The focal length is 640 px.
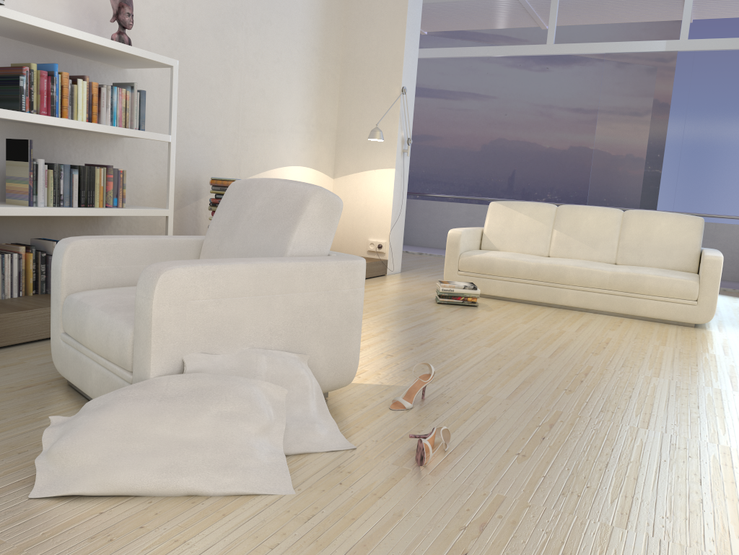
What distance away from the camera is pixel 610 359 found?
362 cm

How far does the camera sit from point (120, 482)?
1.66m

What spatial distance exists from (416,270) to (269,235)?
485cm

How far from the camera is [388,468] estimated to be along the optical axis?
1961 mm

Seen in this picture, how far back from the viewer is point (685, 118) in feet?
24.8

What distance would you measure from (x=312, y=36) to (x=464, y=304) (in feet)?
9.87

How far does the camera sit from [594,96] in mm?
13732

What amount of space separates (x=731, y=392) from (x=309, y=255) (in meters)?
2.21

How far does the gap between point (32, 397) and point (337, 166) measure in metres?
4.78

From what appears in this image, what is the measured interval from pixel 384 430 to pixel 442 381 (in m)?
0.71

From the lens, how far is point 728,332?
15.7 feet

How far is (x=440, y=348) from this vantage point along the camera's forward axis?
3.57 meters

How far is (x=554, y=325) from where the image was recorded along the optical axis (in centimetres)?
452

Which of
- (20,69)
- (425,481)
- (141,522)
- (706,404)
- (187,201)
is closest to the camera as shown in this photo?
(141,522)

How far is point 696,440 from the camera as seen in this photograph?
241 centimetres

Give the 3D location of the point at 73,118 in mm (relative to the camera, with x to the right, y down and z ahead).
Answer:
(-1601, -862, 3468)

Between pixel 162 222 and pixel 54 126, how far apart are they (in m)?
1.13

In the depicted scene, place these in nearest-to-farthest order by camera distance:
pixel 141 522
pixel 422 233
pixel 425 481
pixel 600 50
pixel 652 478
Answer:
pixel 141 522 → pixel 425 481 → pixel 652 478 → pixel 600 50 → pixel 422 233

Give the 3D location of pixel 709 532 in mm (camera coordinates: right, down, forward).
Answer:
(912, 682, 1715)

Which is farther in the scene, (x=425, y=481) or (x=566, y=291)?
(x=566, y=291)

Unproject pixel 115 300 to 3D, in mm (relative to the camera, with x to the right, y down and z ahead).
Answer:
(-898, 83, 2259)

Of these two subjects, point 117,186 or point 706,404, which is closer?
point 706,404
